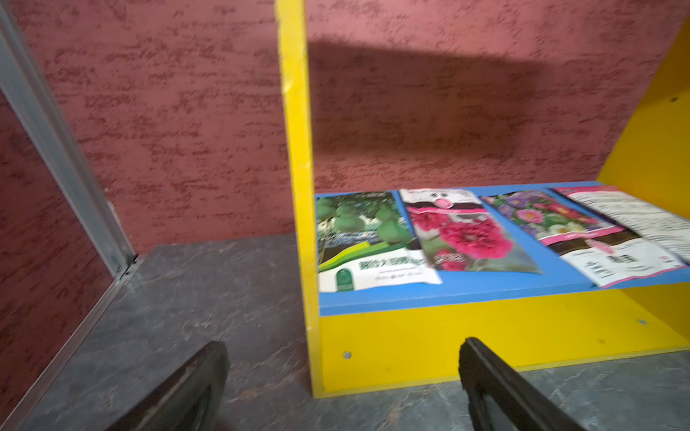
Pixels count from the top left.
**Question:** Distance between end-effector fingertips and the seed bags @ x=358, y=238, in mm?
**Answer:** 181mm

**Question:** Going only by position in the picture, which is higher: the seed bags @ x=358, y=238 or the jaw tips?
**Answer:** the seed bags @ x=358, y=238

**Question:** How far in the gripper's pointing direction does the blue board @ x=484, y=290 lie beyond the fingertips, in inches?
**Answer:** 4.1in

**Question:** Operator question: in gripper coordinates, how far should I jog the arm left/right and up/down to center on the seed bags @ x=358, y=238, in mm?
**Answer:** 18mm right, 59mm down

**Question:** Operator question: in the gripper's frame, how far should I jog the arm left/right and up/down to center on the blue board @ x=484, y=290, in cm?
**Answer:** 12.9cm right, 6.9cm down

